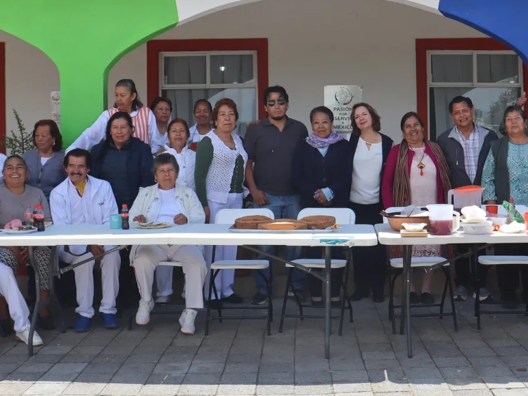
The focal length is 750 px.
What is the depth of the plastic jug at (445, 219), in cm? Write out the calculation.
Edge pixels: (428, 219), (459, 219)
Real span ≈ 19.5 cm
Apparent span = 459 - 428 = 31 px
Distance from the camera = focal length × real span / apparent span = 750 × 19.5 / 31 = 471.8 cm
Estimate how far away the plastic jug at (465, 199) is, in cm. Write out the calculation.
Edge pixels: (448, 200), (482, 194)
Real span ≈ 25.2 cm
Apparent span = √((482 - 448)² + (200 - 194)²) = 35 px
Distance from the camera = focal length × real span / apparent span = 750 × 25.2 / 35 = 540.0 cm
